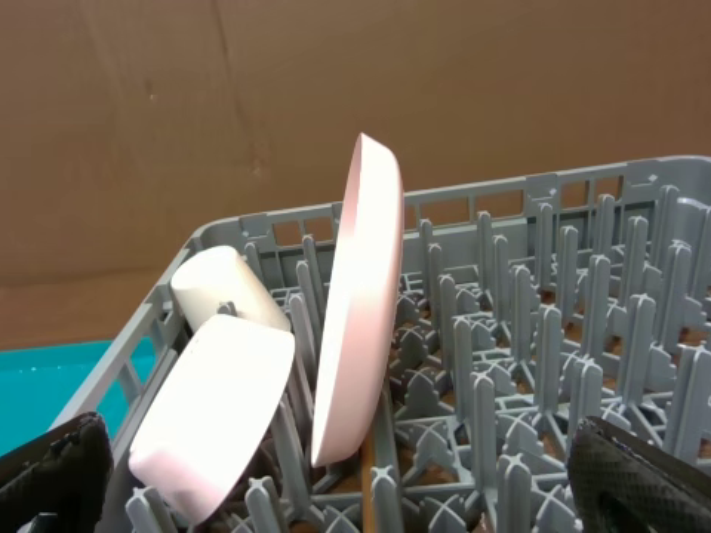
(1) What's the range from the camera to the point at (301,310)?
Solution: 33.2 cm.
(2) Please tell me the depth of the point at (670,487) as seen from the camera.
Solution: 6.9 cm.
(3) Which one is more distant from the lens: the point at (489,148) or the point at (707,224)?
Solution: The point at (489,148).
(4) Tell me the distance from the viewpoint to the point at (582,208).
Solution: 46.7 cm.
